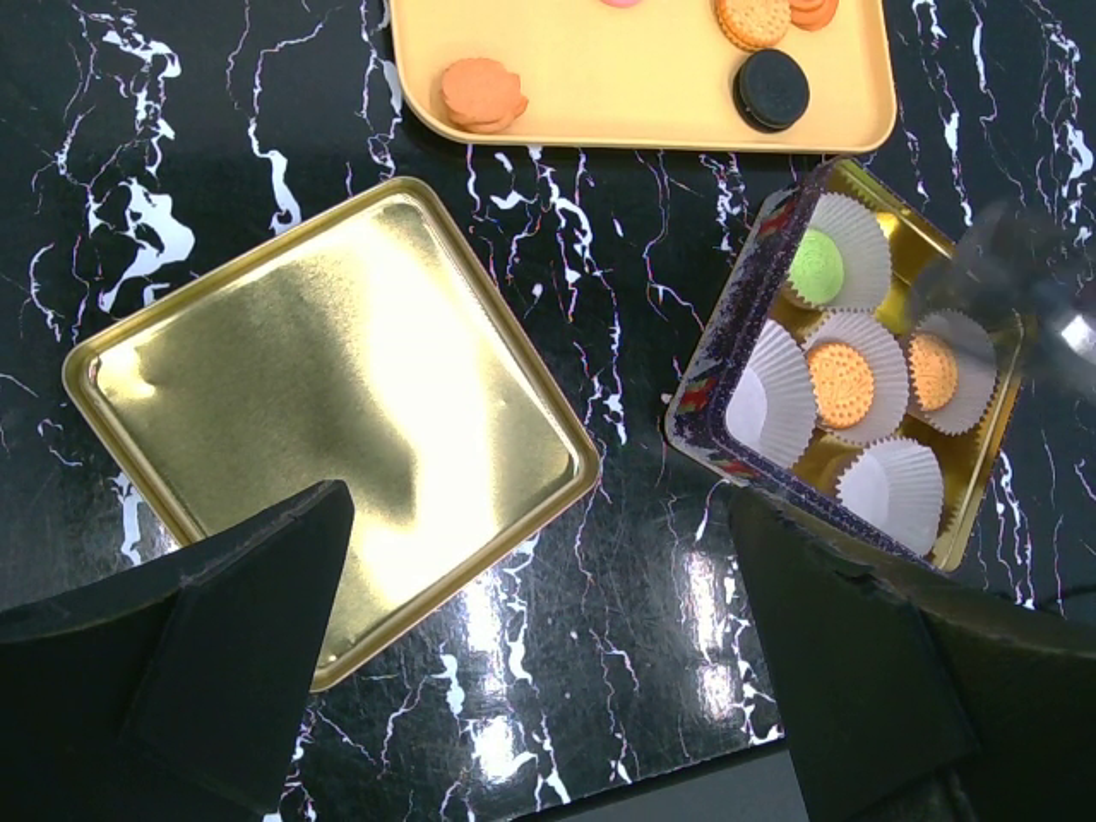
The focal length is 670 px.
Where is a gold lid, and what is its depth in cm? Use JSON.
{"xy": [326, 411], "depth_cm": 30.3}
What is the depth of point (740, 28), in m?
0.379
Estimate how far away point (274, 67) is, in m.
0.308
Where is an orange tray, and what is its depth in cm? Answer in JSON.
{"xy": [649, 86], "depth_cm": 36.8}
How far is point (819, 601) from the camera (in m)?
0.104
